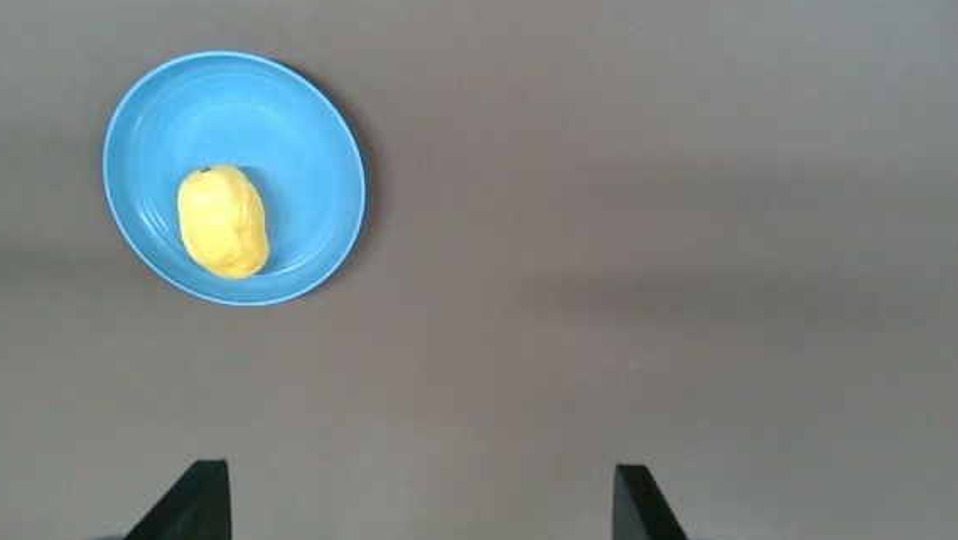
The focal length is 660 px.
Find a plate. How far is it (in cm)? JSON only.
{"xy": [206, 110], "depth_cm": 49.4}
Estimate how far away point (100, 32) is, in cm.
47.9
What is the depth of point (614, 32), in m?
0.482
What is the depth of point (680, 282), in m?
0.545
